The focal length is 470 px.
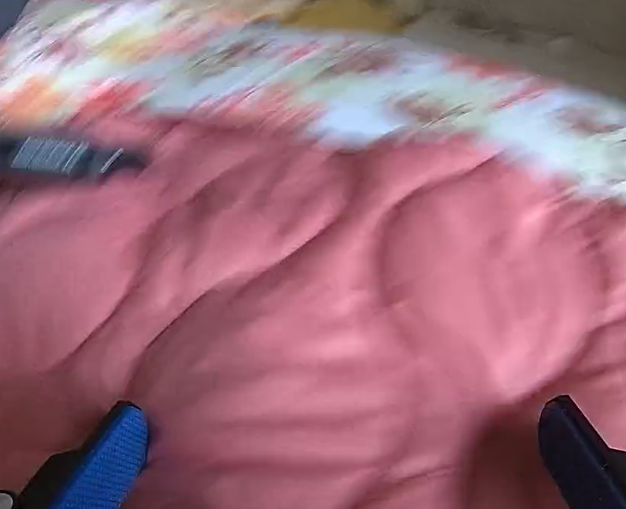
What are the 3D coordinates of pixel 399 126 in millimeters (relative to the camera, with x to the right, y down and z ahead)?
(59, -89, 313)

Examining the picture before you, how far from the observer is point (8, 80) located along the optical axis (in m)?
0.361

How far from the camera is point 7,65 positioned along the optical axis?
0.372 meters

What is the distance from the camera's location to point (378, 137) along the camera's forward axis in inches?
11.94

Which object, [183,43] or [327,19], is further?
[327,19]

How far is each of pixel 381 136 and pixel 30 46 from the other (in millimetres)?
382

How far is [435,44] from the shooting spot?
0.804 meters

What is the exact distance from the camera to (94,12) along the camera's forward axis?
1.442ft

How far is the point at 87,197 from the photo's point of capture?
0.186 metres

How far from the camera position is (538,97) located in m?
0.346

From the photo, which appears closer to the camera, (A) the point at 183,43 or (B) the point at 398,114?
(B) the point at 398,114

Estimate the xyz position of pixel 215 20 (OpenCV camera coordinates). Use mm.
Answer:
(-115, -268, 483)

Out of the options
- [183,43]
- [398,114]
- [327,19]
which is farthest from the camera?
[327,19]

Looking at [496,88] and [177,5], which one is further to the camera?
[177,5]

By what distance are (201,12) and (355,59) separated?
0.215m

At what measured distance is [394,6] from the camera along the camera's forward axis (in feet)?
3.181

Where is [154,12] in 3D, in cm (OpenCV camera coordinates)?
(-18.2, -27.2, 45.8)

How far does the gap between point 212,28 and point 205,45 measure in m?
0.050

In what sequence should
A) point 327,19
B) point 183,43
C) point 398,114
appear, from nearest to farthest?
point 398,114
point 183,43
point 327,19

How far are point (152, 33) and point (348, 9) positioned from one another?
0.619 meters

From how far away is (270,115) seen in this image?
33.0 cm

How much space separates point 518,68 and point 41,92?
2.410 feet

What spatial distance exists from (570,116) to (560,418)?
12.30 inches
